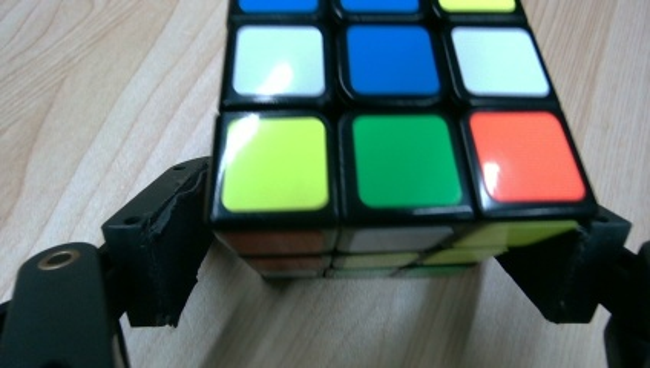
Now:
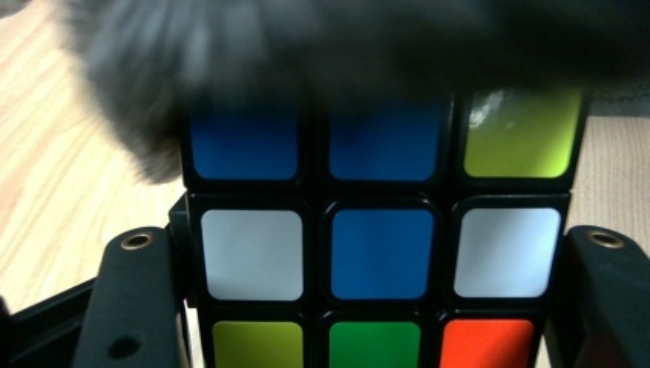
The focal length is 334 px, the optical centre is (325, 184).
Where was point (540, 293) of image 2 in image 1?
moved
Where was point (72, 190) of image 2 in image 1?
out of view
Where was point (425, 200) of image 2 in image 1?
moved
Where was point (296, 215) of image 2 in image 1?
moved
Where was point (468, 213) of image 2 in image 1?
moved
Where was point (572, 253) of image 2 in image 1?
on the gripper
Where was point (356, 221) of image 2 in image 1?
moved
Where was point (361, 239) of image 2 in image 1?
moved
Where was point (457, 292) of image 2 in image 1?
moved
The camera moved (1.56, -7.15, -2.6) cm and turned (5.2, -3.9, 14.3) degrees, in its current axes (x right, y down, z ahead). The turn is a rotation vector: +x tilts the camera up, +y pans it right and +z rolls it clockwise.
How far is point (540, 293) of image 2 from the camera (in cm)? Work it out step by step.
Same point in image 1: it moved, so can't triangulate
Depth ≈ 6.7 cm
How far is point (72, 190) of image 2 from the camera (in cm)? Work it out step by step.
Same point in image 1: out of view, so can't triangulate
Depth ≈ 19.4 cm
